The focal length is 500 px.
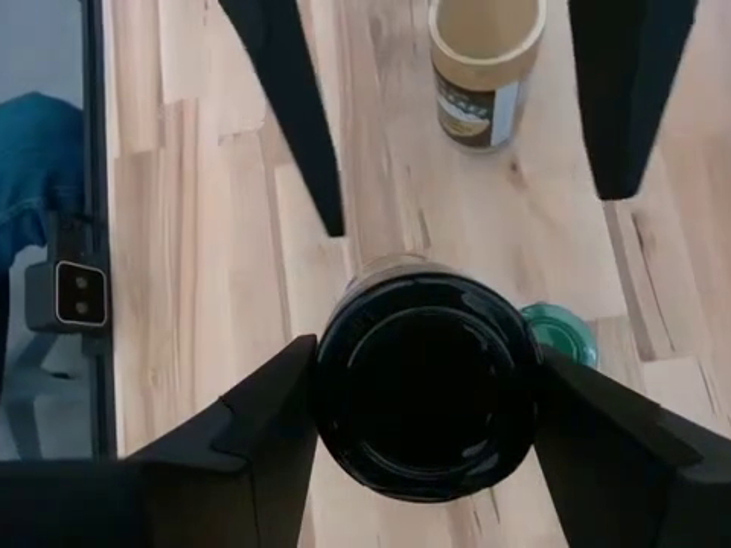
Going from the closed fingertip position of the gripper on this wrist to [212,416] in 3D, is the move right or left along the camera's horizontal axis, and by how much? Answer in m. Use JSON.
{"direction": "left", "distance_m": 0.035}

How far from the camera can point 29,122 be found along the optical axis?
1.894ft

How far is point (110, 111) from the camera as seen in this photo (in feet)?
1.360

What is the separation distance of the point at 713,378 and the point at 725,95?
187 millimetres

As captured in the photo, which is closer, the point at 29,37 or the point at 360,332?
the point at 360,332

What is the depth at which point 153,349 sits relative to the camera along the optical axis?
0.368 meters

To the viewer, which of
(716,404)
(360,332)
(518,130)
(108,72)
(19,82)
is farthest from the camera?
(19,82)

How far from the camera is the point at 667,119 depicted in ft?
1.070

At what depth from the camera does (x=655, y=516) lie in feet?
0.200

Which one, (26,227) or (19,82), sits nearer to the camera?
(26,227)

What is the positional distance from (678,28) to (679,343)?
0.261 metres

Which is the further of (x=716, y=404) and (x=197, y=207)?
(x=197, y=207)

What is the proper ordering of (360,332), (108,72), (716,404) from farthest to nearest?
(108,72) → (716,404) → (360,332)

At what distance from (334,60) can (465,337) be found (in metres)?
0.345

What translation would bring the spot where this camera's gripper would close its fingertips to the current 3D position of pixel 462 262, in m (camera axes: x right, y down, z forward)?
(0.052, -0.027, 0.227)

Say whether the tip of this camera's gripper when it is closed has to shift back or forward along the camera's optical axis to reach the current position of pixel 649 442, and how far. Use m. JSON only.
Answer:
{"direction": "back", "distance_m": 0.045}

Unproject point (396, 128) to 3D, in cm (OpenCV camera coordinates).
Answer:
(2.3, -10.7, 36.3)

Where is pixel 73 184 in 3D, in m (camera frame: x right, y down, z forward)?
(-0.349, -0.107, 0.598)

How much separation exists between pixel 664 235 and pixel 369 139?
0.211 metres

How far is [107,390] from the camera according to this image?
0.369 metres

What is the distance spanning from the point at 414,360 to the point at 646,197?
11.67 inches

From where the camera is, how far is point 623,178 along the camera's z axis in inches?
4.15

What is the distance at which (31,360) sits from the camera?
3.817ft

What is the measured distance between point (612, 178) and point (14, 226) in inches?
26.95

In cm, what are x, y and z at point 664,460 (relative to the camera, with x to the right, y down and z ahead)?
(3.7, 2.3, 6.0)

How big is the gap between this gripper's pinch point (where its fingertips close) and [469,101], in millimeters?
205

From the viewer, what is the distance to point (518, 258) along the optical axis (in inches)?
12.95
